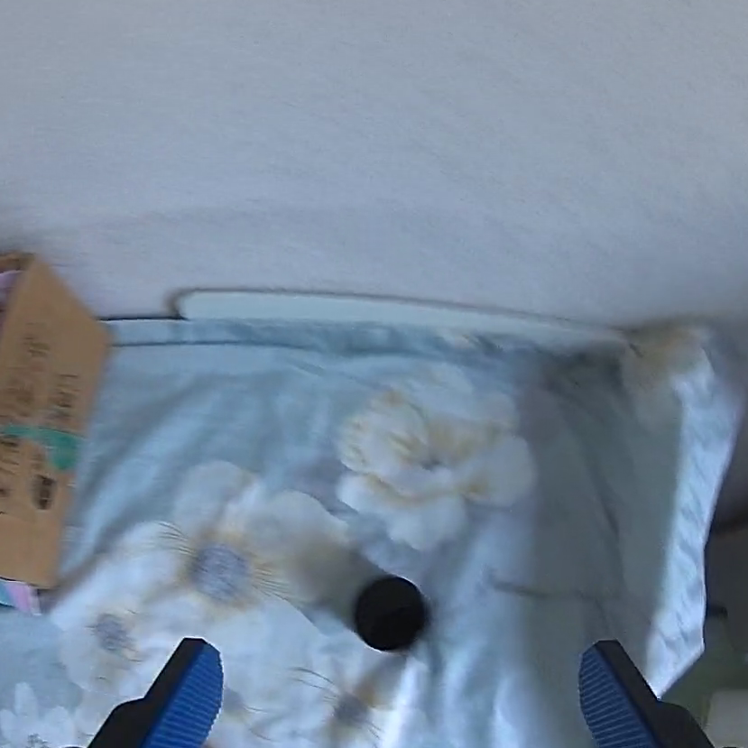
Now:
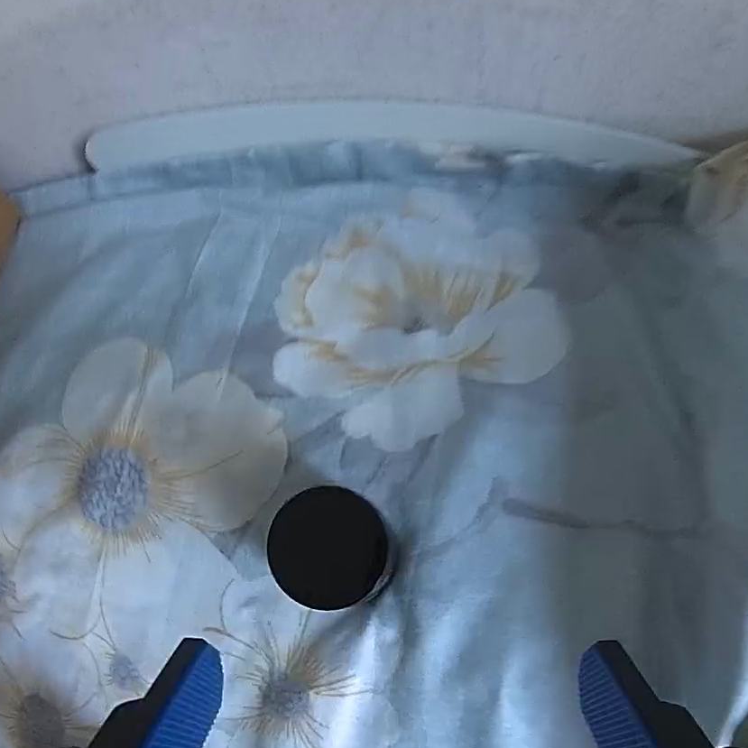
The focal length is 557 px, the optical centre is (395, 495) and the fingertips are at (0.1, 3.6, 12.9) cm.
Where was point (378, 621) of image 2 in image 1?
[414, 659]
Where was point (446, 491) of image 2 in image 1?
[456, 575]
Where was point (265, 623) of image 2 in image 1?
[338, 663]
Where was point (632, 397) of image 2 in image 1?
[578, 510]
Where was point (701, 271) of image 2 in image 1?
[626, 422]
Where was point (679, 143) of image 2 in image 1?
[619, 331]
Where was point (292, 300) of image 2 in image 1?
[349, 443]
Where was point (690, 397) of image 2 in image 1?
[615, 509]
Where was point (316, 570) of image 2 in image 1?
[388, 627]
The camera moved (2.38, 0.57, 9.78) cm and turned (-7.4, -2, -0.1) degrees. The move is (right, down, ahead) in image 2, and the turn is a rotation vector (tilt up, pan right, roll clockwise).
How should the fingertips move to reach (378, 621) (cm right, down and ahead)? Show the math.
Same point in image 1: (414, 659)
Lens distortion: small
Corrected for the turn = (414, 659) rotated by (7.4, 2, 0.1) degrees = (432, 584)
Parallax in x = 432 - 378 = 54 px
Pixels from centre = 432 - 395 = 37 px
Depth = (focal length * move right - pixels from centre * move ahead) / parallax = (557 * 2.38 - 37 * 9.78) / 54 = (1325.66 - 361.86) / 54 = 963.8 / 54 = 17.8 cm
Right of the camera = (x - centre x) * depth / focal length = (378 - 395) * 17.8 / 557 = -0.5 cm
Down from the camera = (y - centre y) * depth / focal length = (621 - 495) * 17.8 / 557 = 4.0 cm
Offset = (right, down, depth) - fingertips = (-0.5, 4.0, 17.8) - (0.1, 3.6, 12.9) = (-0.6, 0.4, 4.9) cm
Between the fingers? no
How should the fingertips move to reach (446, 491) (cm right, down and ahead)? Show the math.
Same point in image 1: (456, 575)
Lens distortion: too large to triangulate
Depth by eye ≈ 17.3 cm
Right of the camera = (x - centre x) * depth / focal length = (446 - 395) * 17.3 / 557 = 1.6 cm
Down from the camera = (y - centre y) * depth / focal length = (491 - 495) * 17.3 / 557 = -0.1 cm
Offset = (right, down, depth) - fingertips = (1.6, -0.1, 17.3) - (0.1, 3.6, 12.9) = (1.5, -3.7, 4.4) cm
Between the fingers? no
